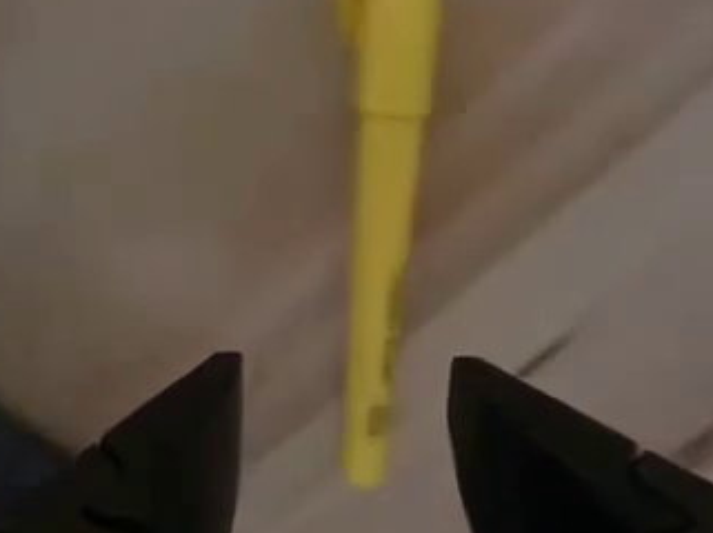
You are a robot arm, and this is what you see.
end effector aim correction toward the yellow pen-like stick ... 0 centimeters to the right; 4 centimeters up
